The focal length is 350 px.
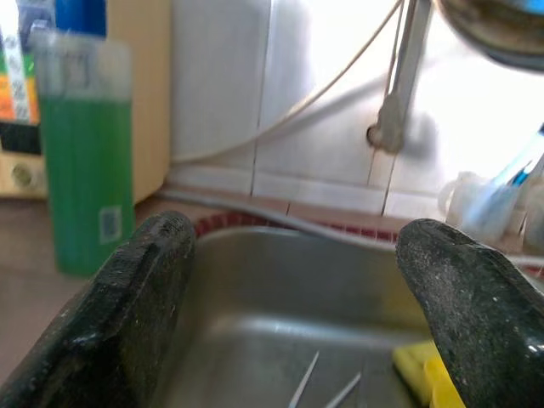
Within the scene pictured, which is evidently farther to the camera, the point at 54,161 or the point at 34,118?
the point at 34,118

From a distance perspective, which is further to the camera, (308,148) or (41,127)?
(308,148)

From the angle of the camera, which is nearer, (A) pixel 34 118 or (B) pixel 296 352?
(A) pixel 34 118

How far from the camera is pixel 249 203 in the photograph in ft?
1.528

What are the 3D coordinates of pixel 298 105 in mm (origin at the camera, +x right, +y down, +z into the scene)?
(28, -121, 427)

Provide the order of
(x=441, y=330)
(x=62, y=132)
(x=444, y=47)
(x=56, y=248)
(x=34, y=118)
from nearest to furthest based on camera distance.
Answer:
1. (x=441, y=330)
2. (x=62, y=132)
3. (x=56, y=248)
4. (x=34, y=118)
5. (x=444, y=47)

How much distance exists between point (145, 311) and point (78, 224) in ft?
0.697

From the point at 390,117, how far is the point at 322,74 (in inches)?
4.54

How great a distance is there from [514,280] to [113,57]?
0.830ft

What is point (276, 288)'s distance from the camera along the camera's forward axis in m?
0.434

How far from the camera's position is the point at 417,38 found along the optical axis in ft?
1.368

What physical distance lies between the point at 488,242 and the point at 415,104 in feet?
0.643

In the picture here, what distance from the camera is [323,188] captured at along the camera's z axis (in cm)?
48.7

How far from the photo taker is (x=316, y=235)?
41.5 cm

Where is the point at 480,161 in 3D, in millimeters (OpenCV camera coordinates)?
(273, -56, 455)

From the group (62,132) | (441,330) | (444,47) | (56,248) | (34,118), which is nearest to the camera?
(441,330)

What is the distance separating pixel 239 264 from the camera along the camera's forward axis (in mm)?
416

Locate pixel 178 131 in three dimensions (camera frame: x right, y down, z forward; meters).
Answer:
(-0.138, -0.101, 0.480)

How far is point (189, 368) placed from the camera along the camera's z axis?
0.353 metres

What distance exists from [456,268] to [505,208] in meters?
0.408

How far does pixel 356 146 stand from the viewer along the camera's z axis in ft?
1.528

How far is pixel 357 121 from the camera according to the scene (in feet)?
1.494

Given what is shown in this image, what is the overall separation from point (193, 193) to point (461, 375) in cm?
40.6
